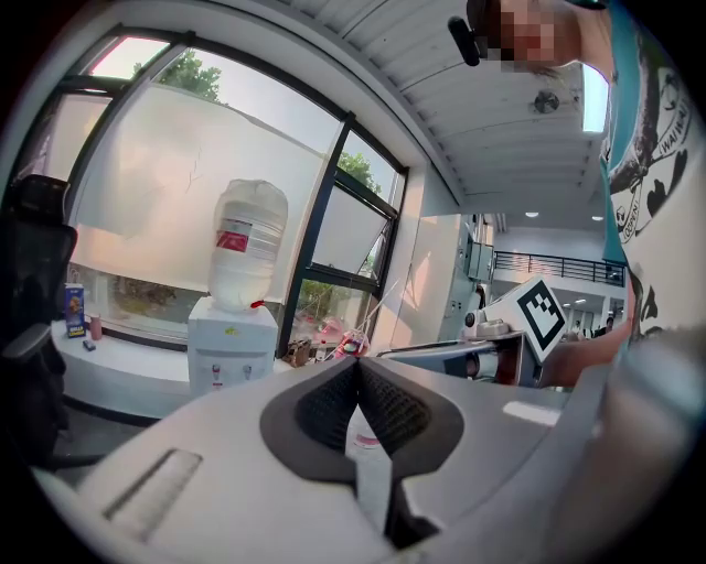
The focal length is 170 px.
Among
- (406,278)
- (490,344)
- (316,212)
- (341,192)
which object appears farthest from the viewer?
(406,278)

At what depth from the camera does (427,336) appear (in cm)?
128.3

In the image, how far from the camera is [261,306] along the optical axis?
0.691 meters

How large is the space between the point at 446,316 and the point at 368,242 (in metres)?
1.016

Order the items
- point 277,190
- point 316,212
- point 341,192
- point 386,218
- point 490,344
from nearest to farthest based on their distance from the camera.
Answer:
point 490,344, point 277,190, point 316,212, point 341,192, point 386,218

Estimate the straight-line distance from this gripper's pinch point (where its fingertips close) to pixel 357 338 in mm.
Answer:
1322

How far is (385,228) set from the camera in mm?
1771

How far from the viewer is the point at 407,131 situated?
130.6cm

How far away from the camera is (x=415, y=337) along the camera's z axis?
136.1 cm

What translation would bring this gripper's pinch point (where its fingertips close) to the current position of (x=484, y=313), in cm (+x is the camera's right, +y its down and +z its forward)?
(14.0, -1.5, 5.1)

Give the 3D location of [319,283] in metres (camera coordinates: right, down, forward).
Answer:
(-0.337, 0.034, 1.537)

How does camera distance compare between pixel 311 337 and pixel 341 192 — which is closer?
pixel 341 192

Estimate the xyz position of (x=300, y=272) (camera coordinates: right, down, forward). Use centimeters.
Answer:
(-37.7, -5.1, 111.5)

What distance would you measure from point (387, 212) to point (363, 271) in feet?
2.213

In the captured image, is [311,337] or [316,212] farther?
[311,337]

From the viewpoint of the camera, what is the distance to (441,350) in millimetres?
123

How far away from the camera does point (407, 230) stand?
64.24 inches

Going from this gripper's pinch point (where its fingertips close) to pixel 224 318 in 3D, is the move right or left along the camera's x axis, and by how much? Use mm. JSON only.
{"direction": "left", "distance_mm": 418}

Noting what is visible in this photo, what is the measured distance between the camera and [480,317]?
160mm

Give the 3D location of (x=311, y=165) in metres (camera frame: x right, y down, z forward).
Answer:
(-0.345, -0.903, 1.141)

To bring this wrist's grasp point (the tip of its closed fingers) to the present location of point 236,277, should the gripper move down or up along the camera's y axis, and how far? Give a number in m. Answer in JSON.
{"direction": "up", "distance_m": 0.063}

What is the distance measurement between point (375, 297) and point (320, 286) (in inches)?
23.15

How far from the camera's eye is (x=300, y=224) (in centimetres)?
117.5

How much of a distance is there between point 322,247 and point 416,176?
1.361 metres

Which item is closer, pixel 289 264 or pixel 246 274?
pixel 246 274

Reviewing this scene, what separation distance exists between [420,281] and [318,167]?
1299 millimetres

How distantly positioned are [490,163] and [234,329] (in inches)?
111.32
